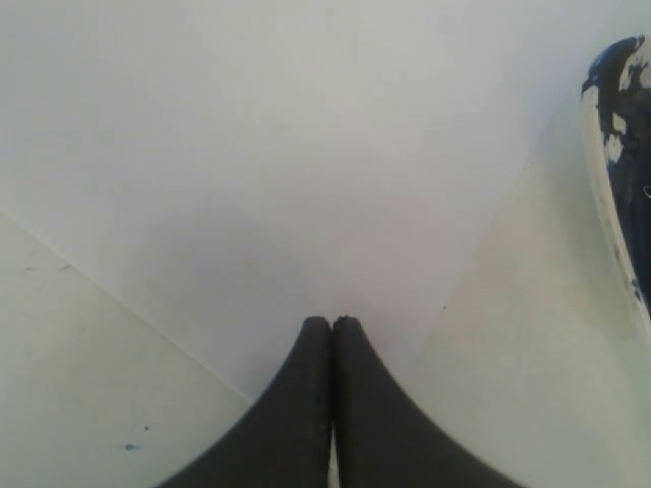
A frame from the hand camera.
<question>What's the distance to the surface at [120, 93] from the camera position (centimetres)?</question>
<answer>13.4 centimetres</answer>
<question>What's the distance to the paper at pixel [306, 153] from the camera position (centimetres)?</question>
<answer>14.5 centimetres</answer>
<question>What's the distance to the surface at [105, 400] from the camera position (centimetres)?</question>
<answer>11.1 centimetres</answer>
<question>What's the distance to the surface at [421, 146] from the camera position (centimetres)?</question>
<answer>15.9 centimetres</answer>
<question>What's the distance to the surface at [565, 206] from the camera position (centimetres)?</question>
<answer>17.0 centimetres</answer>
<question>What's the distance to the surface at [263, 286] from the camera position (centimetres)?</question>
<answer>12.9 centimetres</answer>
